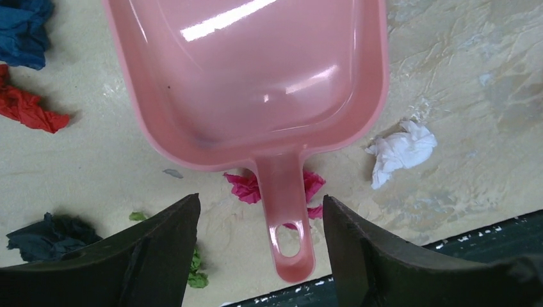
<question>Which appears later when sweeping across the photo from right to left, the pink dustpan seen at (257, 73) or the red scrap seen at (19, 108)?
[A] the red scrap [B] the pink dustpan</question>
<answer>A</answer>
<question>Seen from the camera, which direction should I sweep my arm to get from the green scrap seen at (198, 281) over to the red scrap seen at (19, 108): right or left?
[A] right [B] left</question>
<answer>B</answer>
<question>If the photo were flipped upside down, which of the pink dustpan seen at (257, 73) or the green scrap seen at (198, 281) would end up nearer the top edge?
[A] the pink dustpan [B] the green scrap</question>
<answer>B</answer>
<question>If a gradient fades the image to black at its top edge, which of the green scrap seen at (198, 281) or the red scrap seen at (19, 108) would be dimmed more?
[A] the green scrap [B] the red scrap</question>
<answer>B</answer>
